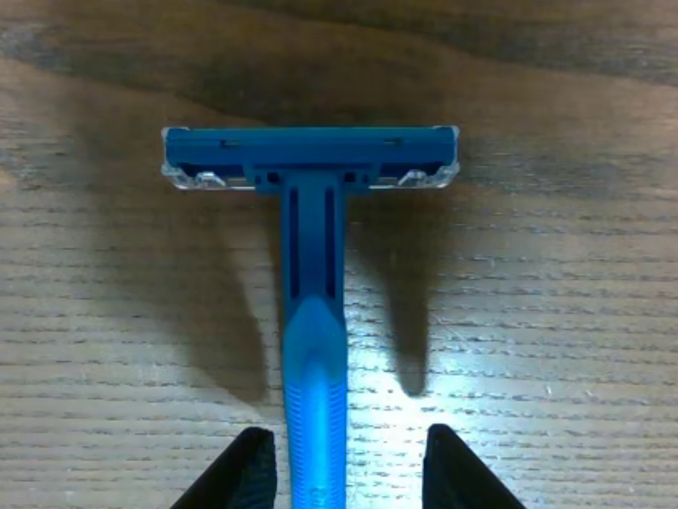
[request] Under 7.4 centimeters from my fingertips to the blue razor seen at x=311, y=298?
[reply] Yes.
